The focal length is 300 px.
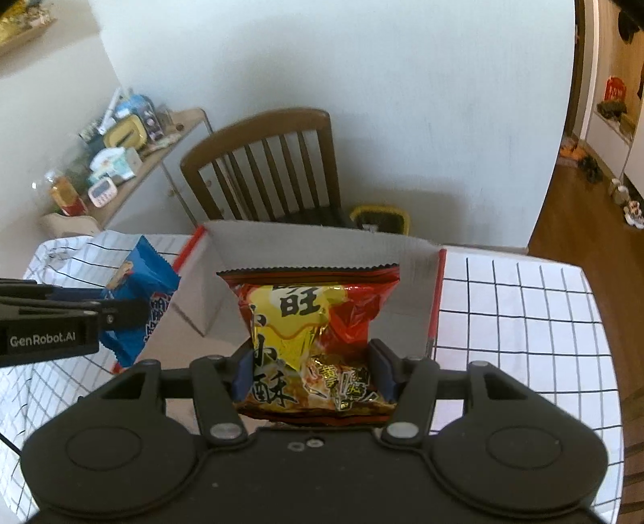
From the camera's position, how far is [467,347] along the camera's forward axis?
0.30 meters

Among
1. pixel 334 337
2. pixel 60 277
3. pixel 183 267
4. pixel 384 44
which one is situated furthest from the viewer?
pixel 384 44

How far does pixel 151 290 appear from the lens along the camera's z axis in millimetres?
177

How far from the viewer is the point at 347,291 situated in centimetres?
13.6

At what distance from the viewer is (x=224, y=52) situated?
0.75 metres

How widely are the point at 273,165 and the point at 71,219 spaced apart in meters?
0.63

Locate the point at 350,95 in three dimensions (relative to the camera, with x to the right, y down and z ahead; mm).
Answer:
(107, -567, 826)

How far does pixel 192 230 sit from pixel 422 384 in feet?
3.34

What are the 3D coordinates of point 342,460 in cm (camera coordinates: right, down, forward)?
(0.5, 3.5, 4.9)

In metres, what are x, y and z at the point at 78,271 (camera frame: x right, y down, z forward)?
(-0.561, -0.008, 0.541)

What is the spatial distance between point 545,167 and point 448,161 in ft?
1.30

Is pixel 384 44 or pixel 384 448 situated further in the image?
pixel 384 44

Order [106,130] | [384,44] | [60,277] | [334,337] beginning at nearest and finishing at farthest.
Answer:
[334,337] < [60,277] < [384,44] < [106,130]

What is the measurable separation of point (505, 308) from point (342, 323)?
28.7 centimetres

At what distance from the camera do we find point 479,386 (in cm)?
7.1

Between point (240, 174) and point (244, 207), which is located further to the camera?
point (244, 207)

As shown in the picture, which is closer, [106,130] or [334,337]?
[334,337]

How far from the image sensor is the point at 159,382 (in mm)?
75

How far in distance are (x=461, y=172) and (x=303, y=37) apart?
2.319ft

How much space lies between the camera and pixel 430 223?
3.879 feet

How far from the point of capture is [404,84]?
2.475 ft

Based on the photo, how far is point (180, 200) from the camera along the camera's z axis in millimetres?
888

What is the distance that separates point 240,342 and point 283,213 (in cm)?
73.5
